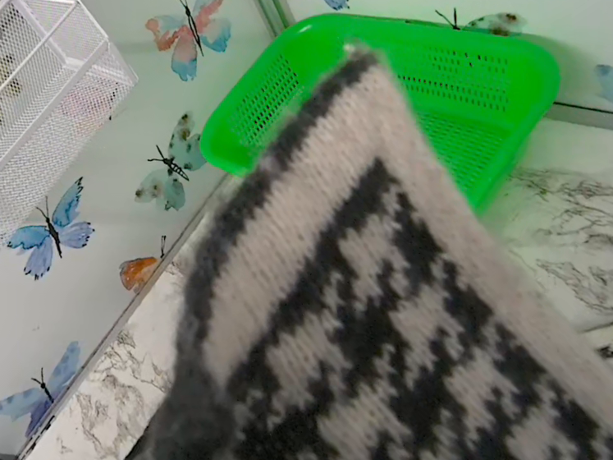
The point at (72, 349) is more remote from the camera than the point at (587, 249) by 6.1 in.
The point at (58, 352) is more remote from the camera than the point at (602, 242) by 5.5 in.
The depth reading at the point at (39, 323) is 28.1 in.
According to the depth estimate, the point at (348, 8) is 31.3 in from the camera.
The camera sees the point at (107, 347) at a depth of 28.7 in.
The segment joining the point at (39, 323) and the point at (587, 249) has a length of 25.1 in.
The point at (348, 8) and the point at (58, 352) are 24.4 in apart.
